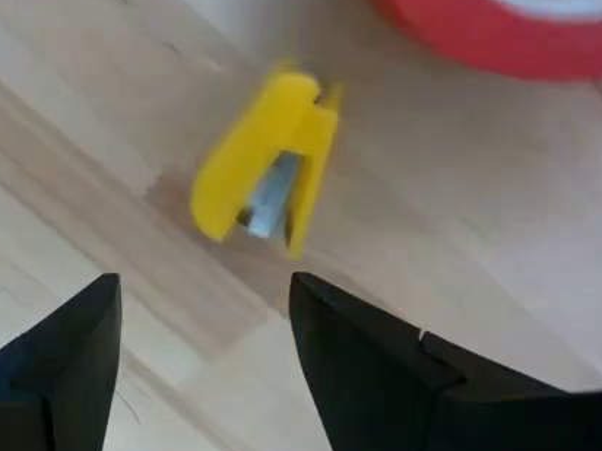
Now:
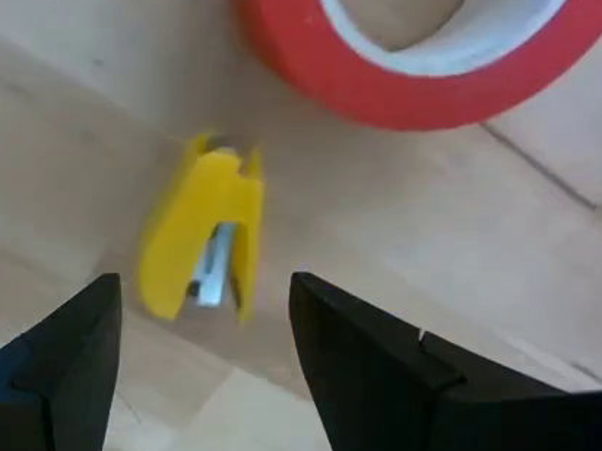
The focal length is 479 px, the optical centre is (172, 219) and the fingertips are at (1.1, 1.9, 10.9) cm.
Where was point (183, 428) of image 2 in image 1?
[213, 361]
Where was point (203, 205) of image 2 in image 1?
[269, 131]
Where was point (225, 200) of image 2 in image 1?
[294, 129]
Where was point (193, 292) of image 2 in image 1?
[244, 220]
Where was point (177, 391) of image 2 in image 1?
[211, 323]
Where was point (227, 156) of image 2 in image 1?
[305, 81]
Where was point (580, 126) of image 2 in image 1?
out of view
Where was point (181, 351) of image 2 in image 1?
[223, 281]
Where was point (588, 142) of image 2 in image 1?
out of view
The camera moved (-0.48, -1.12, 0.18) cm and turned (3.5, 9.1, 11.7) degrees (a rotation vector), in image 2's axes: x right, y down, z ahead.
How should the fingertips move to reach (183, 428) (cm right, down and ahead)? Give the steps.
Match in image 1: (213, 361)
Lens distortion: small
Corrected for the turn = (213, 361) rotated by (-3.5, -9.1, -11.7) degrees = (169, 389)
Disparity in y = 389 − 428 = -39 px
Pixels from centre = 389 − 219 = 170 px
Depth = (focal length × move down − pixels from centre × move ahead) ÷ disparity = (479 × (-1.12) − 170 × 0.18) ÷ (-39) = (-536.48 − 30.6) ÷ (-39) = -567.08 ÷ (-39) = 14.5 cm
Right of the camera = (x − centre x) × depth ÷ focal length = (183 − 172) × 14.5 ÷ 479 = 0.3 cm
Down from the camera = (y − centre y) × depth ÷ focal length = (428 − 219) × 14.5 ÷ 479 = 6.3 cm
Offset = (right, down, depth) − fingertips = (0.3, 6.3, 14.5) − (1.1, 1.9, 10.9) = (-0.8, 4.4, 3.6) cm
Between the fingers? no
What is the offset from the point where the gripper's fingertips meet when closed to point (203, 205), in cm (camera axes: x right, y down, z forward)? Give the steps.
Match in image 1: (269, 131)
Lens distortion: small
Corrected for the turn = (269, 131) rotated by (-3.5, -9.1, -11.7) degrees = (175, 152)
Disparity in y = 152 − 205 = -53 px
Pixels from centre = 152 − 219 = -67 px
Depth = (focal length × move down − pixels from centre × move ahead) ÷ disparity = (479 × (-1.12) − (-67) × 0.18) ÷ (-53) = (-536.48 − (-12.06)) ÷ (-53) = -524.42 ÷ (-53) = 9.9 cm
Right of the camera = (x − centre x) × depth ÷ focal length = (203 − 172) × 9.9 ÷ 479 = 0.6 cm
Down from the camera = (y − centre y) × depth ÷ focal length = (205 − 219) × 9.9 ÷ 479 = -0.3 cm
Offset = (right, down, depth) − fingertips = (0.6, -0.3, 9.9) − (1.1, 1.9, 10.9) = (-0.5, -2.2, -1.0) cm
Between the fingers? no
